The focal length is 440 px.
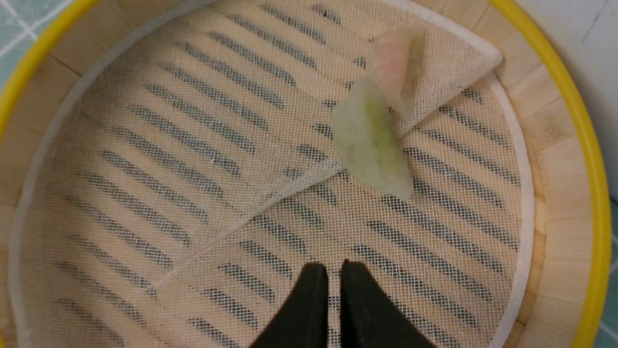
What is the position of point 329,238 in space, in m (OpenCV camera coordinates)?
(0.005, 0.028, 0.217)

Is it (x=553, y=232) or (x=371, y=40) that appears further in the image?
(x=371, y=40)

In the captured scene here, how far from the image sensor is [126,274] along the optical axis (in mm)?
218

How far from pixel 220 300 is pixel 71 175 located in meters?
0.096

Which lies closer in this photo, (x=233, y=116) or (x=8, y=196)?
(x=8, y=196)

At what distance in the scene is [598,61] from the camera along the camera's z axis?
18.6cm

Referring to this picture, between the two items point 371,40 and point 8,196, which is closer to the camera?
point 8,196

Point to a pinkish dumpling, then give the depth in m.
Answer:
(393, 62), 0.227 m

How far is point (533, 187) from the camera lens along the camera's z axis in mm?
214

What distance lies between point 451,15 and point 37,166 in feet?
0.686

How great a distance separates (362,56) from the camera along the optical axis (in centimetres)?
23.1

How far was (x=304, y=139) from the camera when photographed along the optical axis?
225mm

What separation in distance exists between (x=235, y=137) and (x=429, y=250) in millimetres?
113

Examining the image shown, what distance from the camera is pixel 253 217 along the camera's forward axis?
0.219 meters

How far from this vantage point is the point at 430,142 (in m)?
0.221

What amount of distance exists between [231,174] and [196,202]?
0.022m

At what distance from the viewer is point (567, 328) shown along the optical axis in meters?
0.174

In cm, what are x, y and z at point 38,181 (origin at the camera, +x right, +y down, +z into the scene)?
(-12.9, 0.0, 20.3)
